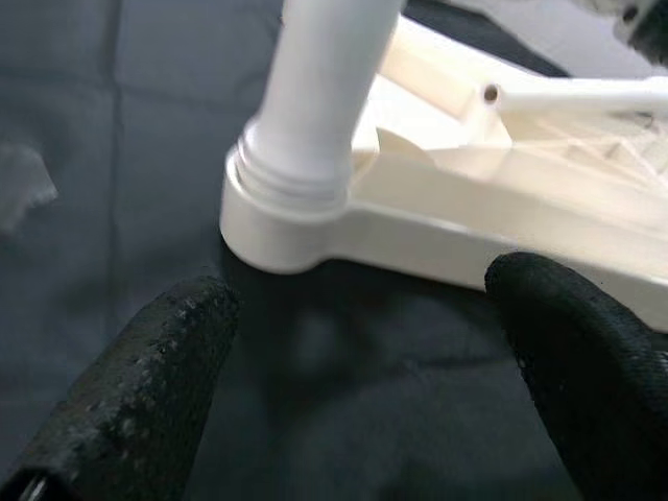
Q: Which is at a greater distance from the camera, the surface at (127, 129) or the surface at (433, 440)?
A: That's the surface at (127, 129).
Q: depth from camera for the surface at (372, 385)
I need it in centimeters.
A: About 15.7 centimetres.
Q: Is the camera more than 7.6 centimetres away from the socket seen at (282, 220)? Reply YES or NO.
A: YES
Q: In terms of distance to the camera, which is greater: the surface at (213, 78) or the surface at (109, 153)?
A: The surface at (213, 78), I'd say.
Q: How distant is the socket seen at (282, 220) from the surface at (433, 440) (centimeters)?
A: ~9.7 centimetres
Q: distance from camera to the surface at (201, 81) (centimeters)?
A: 27.0 centimetres from the camera.
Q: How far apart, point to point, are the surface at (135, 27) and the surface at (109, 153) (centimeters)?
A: roughly 14.7 centimetres
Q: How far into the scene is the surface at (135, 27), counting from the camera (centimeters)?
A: I'd estimate 29.0 centimetres.
